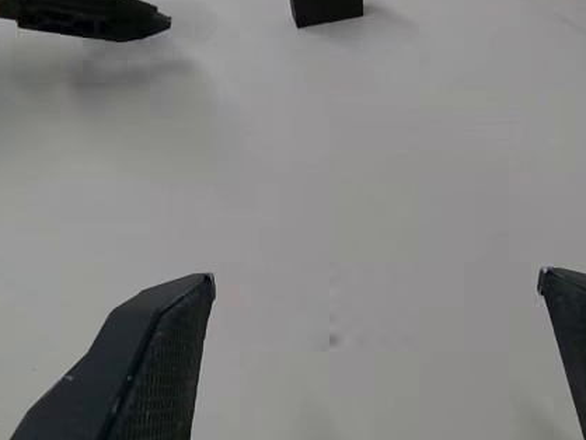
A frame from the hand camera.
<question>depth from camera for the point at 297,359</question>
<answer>191 mm</answer>
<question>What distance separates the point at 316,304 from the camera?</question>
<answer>206 mm</answer>
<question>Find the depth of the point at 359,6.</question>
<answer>343 mm</answer>
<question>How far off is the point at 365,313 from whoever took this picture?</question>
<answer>200 mm</answer>
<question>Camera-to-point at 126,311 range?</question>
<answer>79 mm</answer>
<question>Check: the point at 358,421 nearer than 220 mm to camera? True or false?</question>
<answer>true</answer>
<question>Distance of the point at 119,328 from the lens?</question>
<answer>75 mm</answer>
